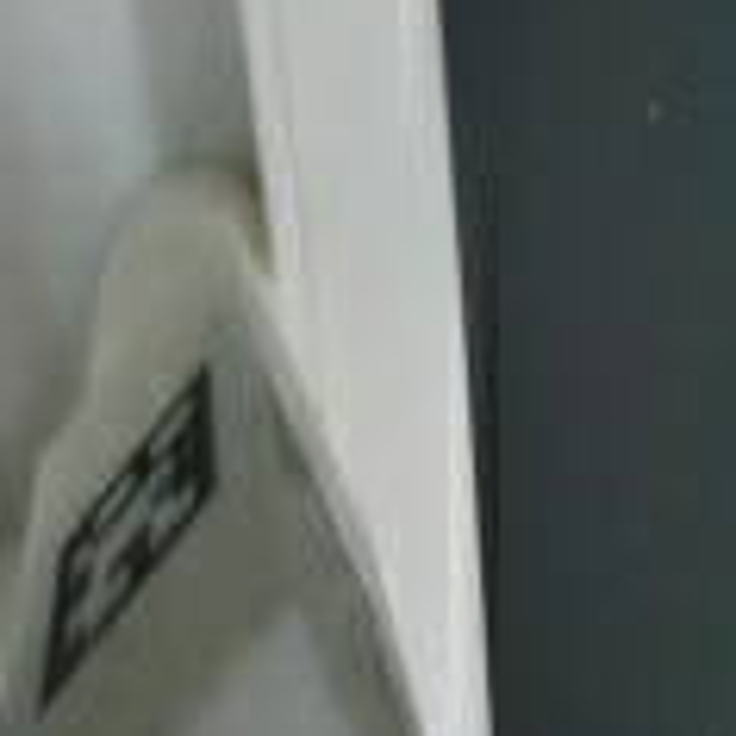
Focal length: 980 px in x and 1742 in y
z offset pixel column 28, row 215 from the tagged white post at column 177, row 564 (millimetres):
71
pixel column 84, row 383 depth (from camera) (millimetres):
162
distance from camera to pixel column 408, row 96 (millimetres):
130
